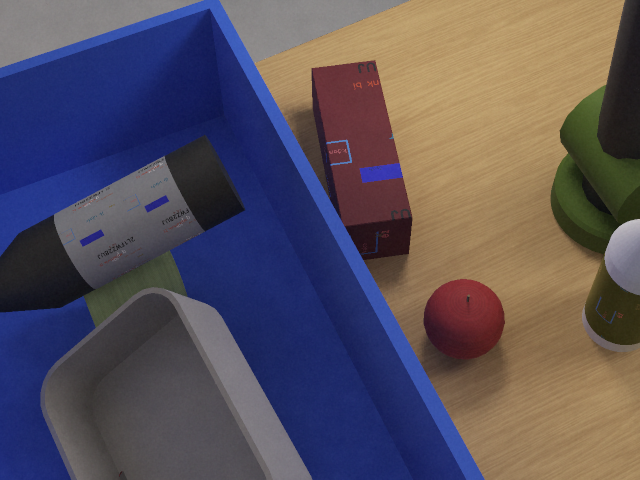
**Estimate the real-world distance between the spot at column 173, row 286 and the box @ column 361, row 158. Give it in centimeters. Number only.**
23.2

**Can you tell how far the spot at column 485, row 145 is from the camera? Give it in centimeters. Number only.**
120.9

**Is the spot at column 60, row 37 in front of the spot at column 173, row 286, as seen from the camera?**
Nope

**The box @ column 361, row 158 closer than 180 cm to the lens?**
Yep

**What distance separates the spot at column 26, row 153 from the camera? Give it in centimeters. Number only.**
114.5

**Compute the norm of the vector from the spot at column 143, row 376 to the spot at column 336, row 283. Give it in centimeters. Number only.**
19.7

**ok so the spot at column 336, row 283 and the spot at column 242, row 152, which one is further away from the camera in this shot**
spot at column 242, row 152

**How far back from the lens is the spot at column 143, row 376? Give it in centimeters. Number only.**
102.0

